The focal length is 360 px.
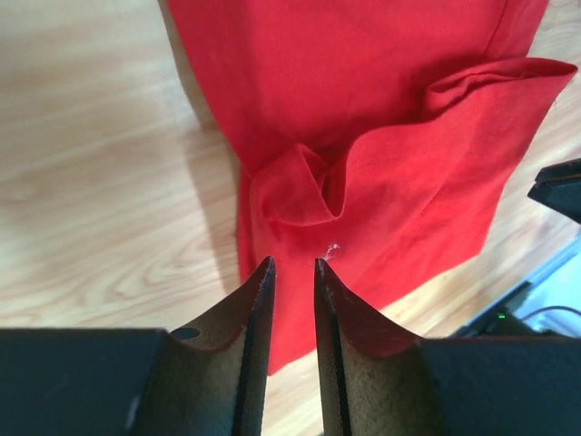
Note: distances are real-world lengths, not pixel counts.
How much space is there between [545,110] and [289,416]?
1.219ft

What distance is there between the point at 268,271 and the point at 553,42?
0.33 m

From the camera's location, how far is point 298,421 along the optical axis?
402 millimetres

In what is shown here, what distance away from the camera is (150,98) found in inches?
5.94

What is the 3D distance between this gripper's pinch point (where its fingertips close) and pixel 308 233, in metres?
0.05

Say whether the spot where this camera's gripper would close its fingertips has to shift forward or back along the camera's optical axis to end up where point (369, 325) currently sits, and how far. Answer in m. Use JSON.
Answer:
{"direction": "back", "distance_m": 0.066}

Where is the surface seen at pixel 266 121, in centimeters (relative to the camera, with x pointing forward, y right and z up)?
(17.2, -1.5, 4.8)

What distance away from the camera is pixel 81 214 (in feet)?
0.52

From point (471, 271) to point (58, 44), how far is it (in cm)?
47.6

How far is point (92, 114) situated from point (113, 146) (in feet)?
0.05

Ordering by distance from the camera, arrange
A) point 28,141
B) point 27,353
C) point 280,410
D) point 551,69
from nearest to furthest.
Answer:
point 27,353 < point 28,141 < point 551,69 < point 280,410

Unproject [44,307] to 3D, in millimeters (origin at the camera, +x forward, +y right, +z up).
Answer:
(172, -123, -43)

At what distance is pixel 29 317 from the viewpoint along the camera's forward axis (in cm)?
17.0

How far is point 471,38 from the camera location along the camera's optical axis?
0.22 meters

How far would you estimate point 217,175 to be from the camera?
0.615 ft

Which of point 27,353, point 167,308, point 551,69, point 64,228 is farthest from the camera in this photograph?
point 551,69

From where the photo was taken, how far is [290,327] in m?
0.23

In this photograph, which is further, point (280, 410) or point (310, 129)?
point (280, 410)

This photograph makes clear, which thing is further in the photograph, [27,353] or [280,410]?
[280,410]

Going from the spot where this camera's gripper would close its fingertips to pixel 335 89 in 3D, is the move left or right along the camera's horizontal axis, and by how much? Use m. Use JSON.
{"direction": "right", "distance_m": 0.022}

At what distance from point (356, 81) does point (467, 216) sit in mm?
173

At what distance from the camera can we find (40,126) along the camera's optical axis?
0.14 m

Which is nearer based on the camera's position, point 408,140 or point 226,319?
point 226,319

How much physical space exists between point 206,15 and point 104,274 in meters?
0.13

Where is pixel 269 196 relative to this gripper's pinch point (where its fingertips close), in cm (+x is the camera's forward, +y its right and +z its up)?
(1.2, -1.1, 3.1)

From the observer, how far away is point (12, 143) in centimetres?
13.3

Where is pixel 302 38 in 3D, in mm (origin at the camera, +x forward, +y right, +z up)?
(163, 3, 84)
